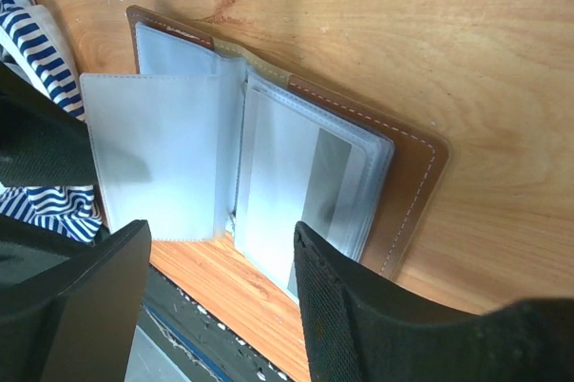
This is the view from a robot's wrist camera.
<question>If one sentence says the brown stitched cover seen at (420, 158) is not left of centre and another says the brown stitched cover seen at (420, 158) is not right of centre, which sentence is correct, the first or the second?</question>
<answer>the first</answer>
<question>If the brown stitched cover seen at (420, 158) swapped spots with whatever lies at the centre of the frame, would the brown stitched cover seen at (420, 158) head left or right?</question>
<answer>left</answer>
